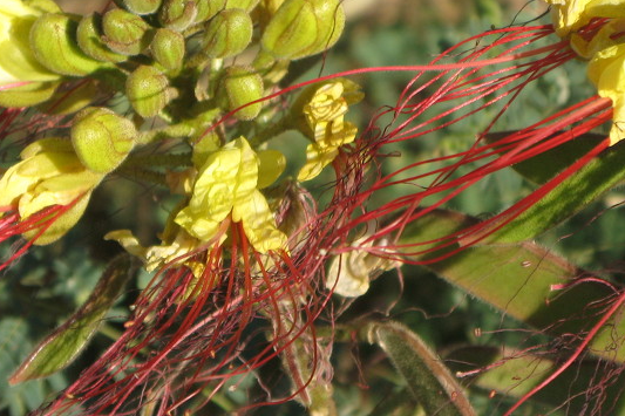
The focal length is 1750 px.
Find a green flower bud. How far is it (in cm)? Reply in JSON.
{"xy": [304, 26], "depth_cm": 32.1}
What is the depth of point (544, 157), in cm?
32.5
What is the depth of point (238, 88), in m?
0.317
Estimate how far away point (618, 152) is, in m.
0.313
